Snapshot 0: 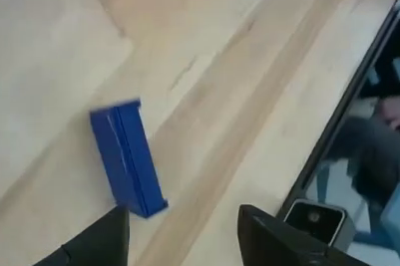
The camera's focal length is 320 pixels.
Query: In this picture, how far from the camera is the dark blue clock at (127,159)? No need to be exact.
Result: Approximately 17 centimeters.
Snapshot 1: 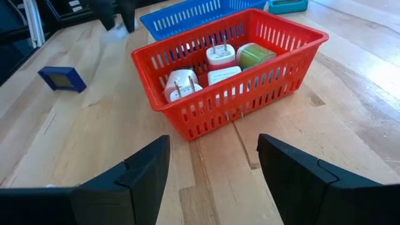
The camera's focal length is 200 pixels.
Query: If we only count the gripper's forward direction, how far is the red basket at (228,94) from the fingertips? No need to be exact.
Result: Approximately 6 centimeters.
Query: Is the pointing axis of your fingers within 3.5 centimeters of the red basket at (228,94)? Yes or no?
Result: Yes.
